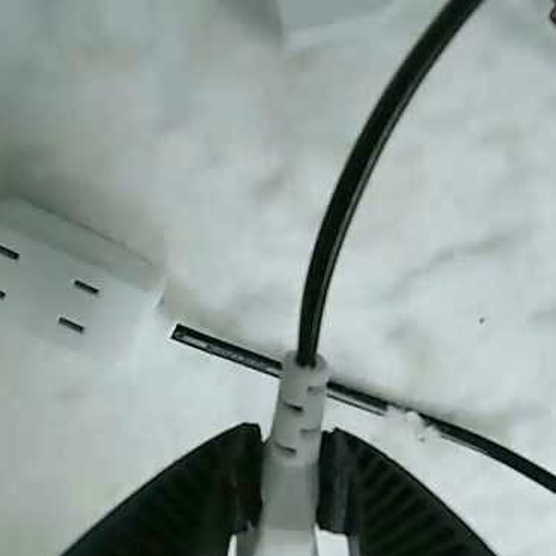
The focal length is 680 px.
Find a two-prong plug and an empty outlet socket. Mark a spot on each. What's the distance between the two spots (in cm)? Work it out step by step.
Two-prong plug: pixel (281, 514), depth ≈ 12.6 cm
Empty outlet socket: pixel (58, 278), depth ≈ 19.3 cm
Gap across the image ≈ 8.2 cm
Depth gap = 19.3 - 12.6 = 6.7 cm
Distance = √(gap across the image² + depth gap²) = √(8.2² + 6.7²) = 10.6 cm
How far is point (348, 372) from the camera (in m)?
0.21
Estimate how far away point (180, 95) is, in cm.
18.4
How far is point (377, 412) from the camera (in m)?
0.22
